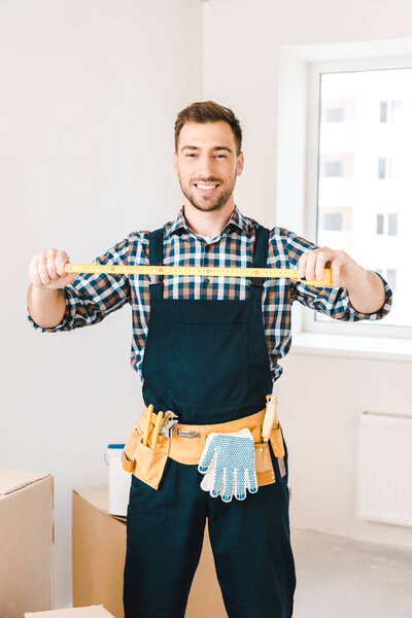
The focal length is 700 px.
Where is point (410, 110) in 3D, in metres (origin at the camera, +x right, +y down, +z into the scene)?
(1.02, -0.99, 3.47)

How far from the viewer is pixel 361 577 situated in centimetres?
299

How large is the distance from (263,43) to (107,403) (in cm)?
179

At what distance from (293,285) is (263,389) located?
289mm

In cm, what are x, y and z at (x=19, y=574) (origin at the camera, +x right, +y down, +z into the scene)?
(-48, 67, 178)

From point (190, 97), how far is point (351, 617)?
90.5 inches

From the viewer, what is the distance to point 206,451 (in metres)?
1.75

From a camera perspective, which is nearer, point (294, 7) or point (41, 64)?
point (41, 64)

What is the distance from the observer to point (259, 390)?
184 centimetres

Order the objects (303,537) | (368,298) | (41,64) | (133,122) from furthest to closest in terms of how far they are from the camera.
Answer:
(303,537) > (133,122) > (41,64) > (368,298)

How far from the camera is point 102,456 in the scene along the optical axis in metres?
2.77

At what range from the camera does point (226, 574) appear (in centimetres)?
181

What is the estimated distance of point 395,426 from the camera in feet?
10.5

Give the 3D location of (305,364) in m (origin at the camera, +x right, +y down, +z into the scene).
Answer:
(0.49, 0.27, 3.41)

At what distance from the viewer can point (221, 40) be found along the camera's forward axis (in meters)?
3.29

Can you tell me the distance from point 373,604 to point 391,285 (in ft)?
5.16

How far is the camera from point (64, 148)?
8.23ft

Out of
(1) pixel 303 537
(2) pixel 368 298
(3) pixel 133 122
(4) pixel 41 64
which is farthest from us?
(1) pixel 303 537

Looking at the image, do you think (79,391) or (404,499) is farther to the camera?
(404,499)

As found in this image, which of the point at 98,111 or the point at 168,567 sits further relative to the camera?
the point at 98,111

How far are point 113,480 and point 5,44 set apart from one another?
1.46 meters

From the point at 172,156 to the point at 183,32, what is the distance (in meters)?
0.60

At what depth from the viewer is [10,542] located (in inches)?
68.9
